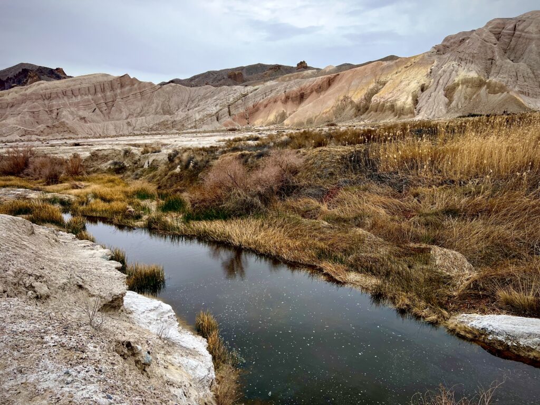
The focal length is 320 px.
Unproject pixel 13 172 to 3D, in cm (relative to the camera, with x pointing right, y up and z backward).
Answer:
(-1361, 161, -1725)

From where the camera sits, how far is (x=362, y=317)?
480 centimetres

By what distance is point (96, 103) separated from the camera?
7856 centimetres

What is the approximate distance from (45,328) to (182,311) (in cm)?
256

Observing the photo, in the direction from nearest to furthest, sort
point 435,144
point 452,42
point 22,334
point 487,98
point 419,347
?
point 22,334
point 419,347
point 435,144
point 487,98
point 452,42

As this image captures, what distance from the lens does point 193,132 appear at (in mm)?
42469

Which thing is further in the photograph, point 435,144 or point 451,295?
point 435,144

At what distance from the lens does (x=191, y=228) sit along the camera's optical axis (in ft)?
29.3

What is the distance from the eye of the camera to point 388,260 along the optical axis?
19.9ft

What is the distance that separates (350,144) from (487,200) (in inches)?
264

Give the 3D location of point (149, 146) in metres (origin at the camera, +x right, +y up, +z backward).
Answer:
(-7.56, 3.49, -20.36)

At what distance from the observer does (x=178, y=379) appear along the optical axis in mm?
3000

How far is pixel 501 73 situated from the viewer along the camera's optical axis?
43.2 metres

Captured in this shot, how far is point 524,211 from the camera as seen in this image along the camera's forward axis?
6.32 metres

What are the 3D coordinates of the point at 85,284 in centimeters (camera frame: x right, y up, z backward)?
(-225, -100, -395)

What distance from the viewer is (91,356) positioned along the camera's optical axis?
248 centimetres

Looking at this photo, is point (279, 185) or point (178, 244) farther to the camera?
point (279, 185)

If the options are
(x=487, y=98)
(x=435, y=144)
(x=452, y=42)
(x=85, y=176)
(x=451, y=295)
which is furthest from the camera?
(x=452, y=42)

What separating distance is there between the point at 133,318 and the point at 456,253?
5.42 meters

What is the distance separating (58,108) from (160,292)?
83858 millimetres

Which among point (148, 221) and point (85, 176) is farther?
point (85, 176)

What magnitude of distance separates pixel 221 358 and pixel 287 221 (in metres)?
4.92

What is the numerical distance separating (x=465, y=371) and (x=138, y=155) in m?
17.8
